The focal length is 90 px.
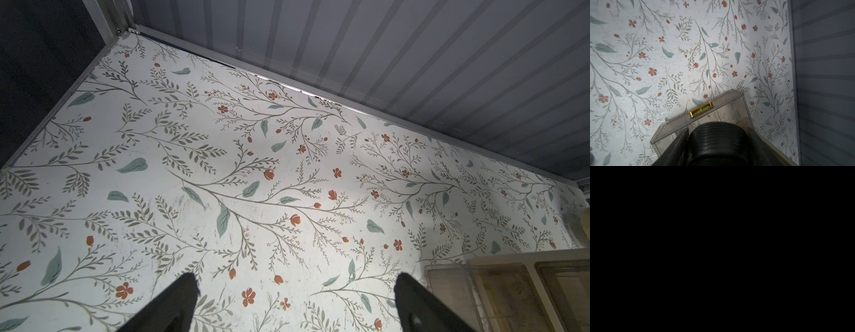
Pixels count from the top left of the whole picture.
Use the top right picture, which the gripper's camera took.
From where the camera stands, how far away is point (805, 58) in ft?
1.136

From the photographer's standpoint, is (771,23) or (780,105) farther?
(780,105)

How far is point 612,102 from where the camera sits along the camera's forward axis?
7.12 inches

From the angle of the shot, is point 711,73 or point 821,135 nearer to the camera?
point 711,73

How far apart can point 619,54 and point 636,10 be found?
0.286ft

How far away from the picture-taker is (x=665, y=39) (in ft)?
0.658

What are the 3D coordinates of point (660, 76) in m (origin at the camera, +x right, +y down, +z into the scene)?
(-0.127, -0.010, 0.204)

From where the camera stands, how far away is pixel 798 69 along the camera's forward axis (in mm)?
373

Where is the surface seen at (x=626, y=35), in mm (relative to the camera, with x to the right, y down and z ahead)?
(-178, -83, 179)

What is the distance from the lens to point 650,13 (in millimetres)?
188

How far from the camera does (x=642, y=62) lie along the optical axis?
0.625ft

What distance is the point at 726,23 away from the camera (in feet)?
0.796

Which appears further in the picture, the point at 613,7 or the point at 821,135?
the point at 821,135

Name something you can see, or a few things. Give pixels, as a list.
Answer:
- gold handle [701, 109]

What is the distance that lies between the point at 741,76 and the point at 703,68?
0.363ft

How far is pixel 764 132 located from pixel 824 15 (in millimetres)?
384

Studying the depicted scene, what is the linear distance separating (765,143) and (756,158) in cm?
1.3

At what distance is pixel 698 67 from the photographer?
0.229 metres
